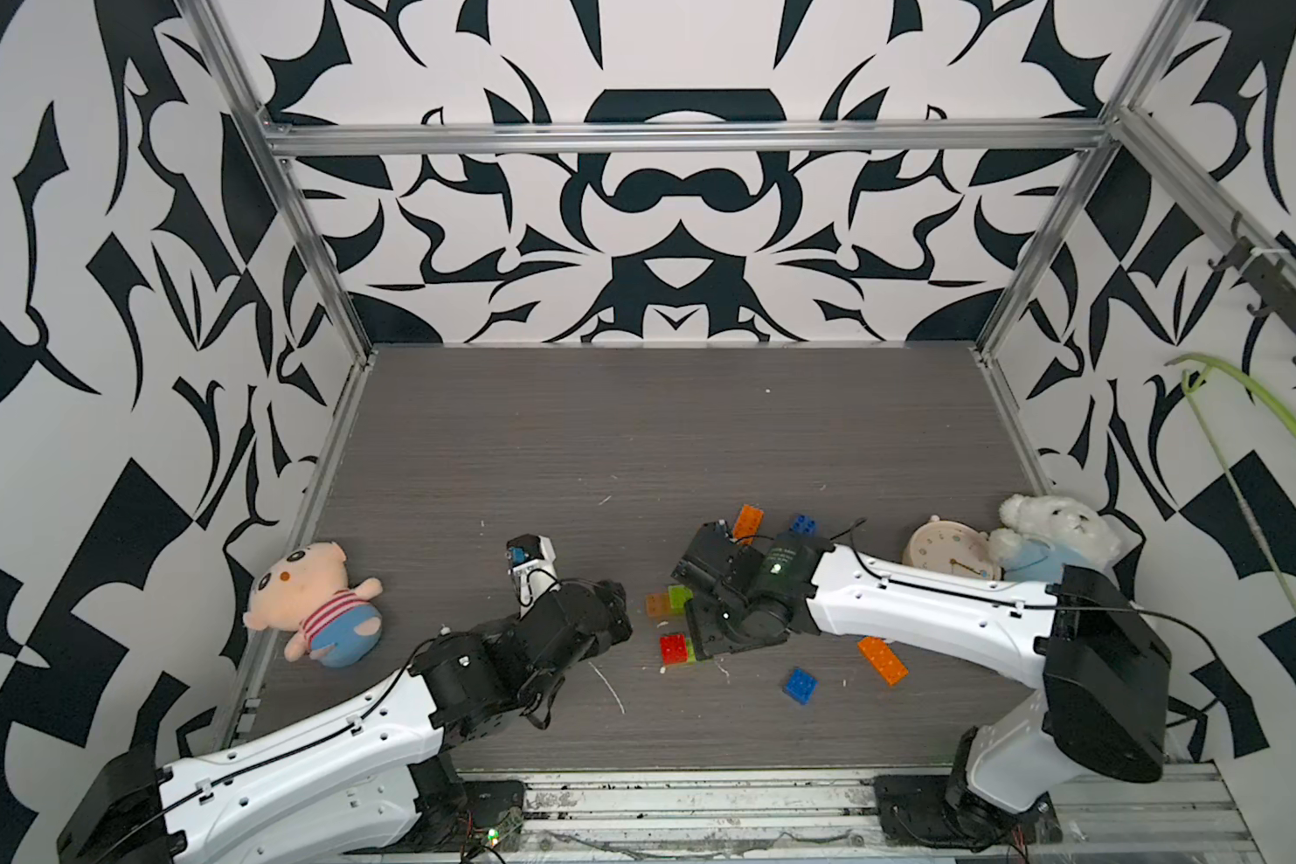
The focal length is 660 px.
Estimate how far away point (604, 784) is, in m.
0.783
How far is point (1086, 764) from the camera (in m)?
0.481
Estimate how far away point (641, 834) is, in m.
0.743
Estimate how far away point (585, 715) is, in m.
0.828
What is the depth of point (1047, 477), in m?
1.115
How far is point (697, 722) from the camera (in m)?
0.820
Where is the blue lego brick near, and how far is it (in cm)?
(801, 687), 82.9 cm
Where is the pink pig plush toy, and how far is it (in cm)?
(336, 620), 82.7 cm
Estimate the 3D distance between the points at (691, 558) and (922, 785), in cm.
41.7
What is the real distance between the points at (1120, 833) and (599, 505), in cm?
74.1
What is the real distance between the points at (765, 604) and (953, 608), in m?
0.154
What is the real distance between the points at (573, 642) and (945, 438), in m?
0.804
